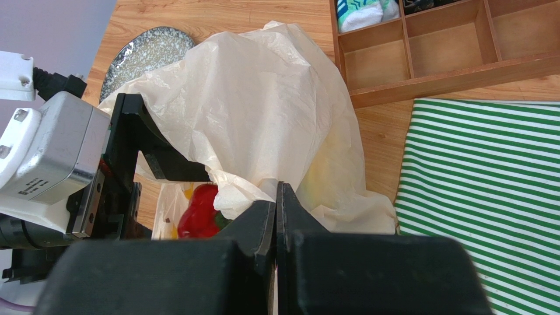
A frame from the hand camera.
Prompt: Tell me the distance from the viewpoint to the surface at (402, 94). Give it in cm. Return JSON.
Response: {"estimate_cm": 35.7}

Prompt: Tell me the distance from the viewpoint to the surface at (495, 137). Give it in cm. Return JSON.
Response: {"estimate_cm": 32.0}

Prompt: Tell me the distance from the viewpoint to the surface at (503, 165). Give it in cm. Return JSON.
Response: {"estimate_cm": 31.3}

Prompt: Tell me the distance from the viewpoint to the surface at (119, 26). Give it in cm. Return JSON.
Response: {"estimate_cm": 66.2}

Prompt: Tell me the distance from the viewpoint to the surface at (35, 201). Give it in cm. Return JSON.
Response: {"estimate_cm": 14.4}

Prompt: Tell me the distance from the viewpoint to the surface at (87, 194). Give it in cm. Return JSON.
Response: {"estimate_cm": 16.6}

